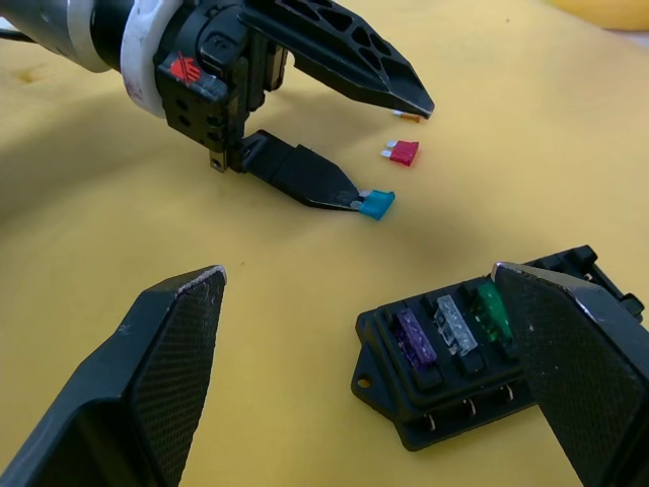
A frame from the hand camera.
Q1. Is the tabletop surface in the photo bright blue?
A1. No, the surface is yellow.

Q2. What's the range from the camera to the teal fuse seen at 377,203?
A2. Approximately 21.2 centimeters

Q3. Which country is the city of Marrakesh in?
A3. Morocco

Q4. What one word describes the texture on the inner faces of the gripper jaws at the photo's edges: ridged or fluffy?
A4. Ridged

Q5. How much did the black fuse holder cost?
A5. The photo can't show what the fuse holder cost.

